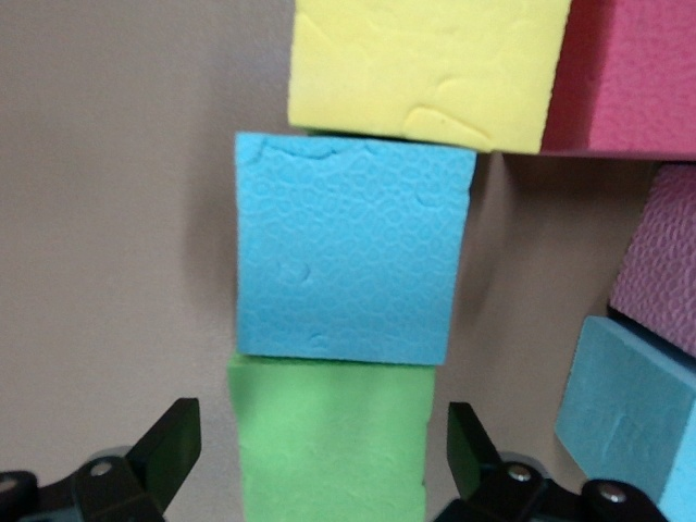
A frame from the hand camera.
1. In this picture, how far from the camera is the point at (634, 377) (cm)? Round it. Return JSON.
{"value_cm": 15}
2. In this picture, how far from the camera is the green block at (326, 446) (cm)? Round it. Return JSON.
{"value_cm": 13}
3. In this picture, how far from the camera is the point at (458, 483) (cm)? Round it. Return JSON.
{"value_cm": 13}
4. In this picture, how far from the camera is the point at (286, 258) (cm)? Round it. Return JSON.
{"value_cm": 11}
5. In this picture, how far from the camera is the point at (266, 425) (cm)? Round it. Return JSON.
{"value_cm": 13}
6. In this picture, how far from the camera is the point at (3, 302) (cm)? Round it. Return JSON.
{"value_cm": 18}
